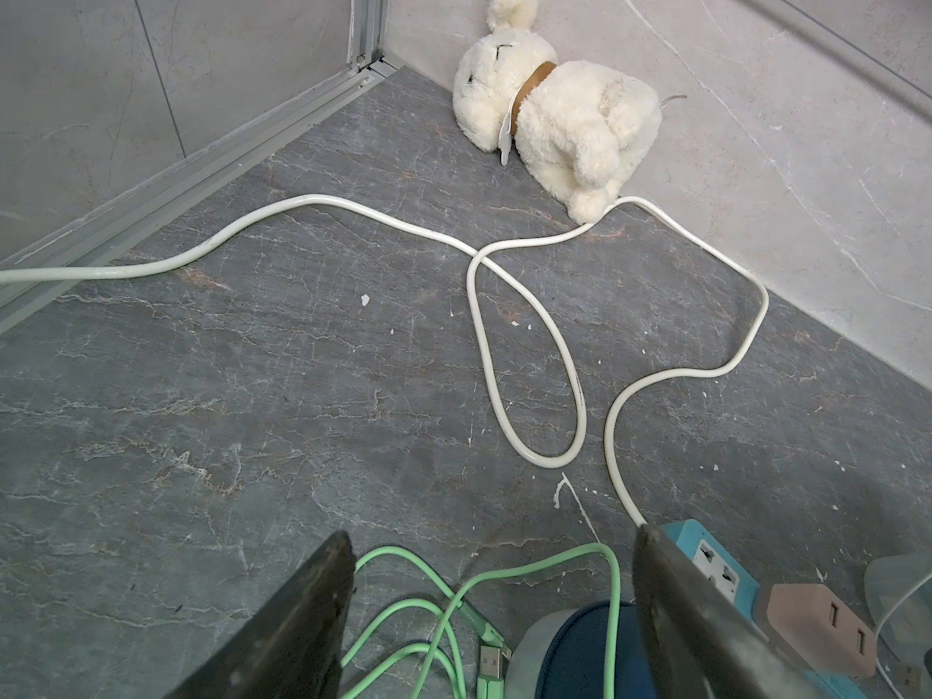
Measured only along the gripper's pointing direction, how far away from the fingertips is the blue power strip seen at (688, 532)? Reply in plain English.
About 122 mm, forward only.

Which way should the end effector shift to line up with the blue power strip seen at (688, 532), left or right? Reply in plain English.
Right!

